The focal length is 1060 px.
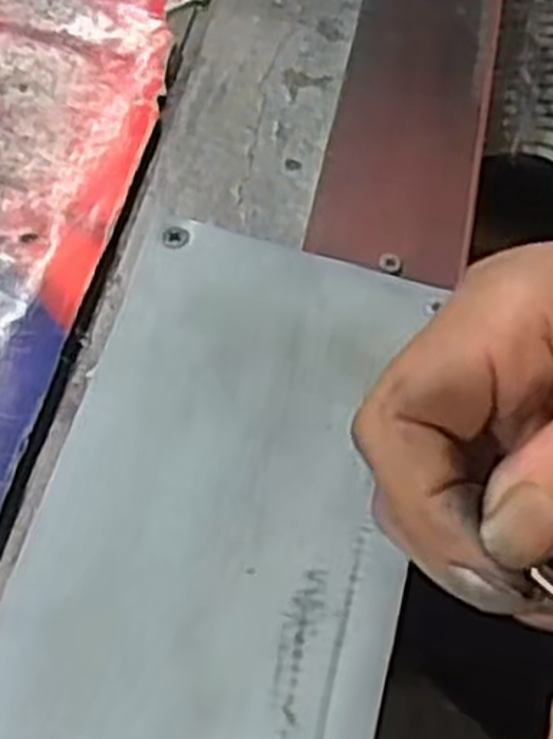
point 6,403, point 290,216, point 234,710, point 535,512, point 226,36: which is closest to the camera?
point 535,512

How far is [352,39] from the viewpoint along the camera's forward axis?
1.212ft

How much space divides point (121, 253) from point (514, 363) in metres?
0.140

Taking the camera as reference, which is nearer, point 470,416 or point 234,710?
point 470,416

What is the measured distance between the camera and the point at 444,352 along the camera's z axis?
0.225 m

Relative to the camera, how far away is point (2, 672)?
255 millimetres

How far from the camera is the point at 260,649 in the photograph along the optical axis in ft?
0.868

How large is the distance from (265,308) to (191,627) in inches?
3.62

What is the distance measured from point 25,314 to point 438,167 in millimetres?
141

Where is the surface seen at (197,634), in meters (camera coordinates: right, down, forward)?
(-0.019, 0.064, 0.265)

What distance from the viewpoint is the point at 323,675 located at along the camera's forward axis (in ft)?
0.862

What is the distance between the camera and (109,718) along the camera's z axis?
0.829 feet

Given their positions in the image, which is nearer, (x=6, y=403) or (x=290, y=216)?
(x=6, y=403)

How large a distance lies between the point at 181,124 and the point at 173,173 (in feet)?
0.069

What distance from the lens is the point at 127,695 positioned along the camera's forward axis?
0.839 ft

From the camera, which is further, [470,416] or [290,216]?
[290,216]

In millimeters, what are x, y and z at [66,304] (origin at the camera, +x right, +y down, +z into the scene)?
(-61, -19, 306)

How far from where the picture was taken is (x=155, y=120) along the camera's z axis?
1.125ft

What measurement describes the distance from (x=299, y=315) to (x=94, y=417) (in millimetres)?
66

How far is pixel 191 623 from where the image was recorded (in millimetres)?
265

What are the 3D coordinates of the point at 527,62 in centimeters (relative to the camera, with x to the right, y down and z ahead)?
(25.6, -31.3, 107.5)

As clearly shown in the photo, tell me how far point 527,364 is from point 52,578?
0.412 ft

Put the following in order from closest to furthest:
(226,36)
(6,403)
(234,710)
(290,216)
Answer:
1. (234,710)
2. (6,403)
3. (290,216)
4. (226,36)
